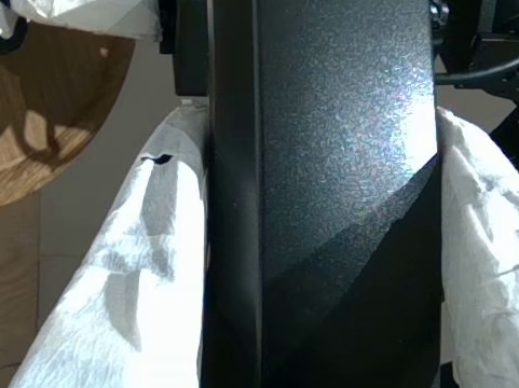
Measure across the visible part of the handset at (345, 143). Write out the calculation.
True span ≈ 3.1 cm
Edges: (212, 143), (435, 143)
Span in the image = 435 - 212 = 223 px
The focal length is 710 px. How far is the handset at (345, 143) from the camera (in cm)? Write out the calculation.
Depth = focal length * true span / span in the image = 710 * 3.1 / 223 = 9.9 cm
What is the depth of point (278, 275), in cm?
9.3
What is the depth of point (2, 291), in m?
1.261
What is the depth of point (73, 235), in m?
1.286
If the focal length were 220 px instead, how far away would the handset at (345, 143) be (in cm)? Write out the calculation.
Depth = focal length * true span / span in the image = 220 * 3.1 / 223 = 3.1 cm
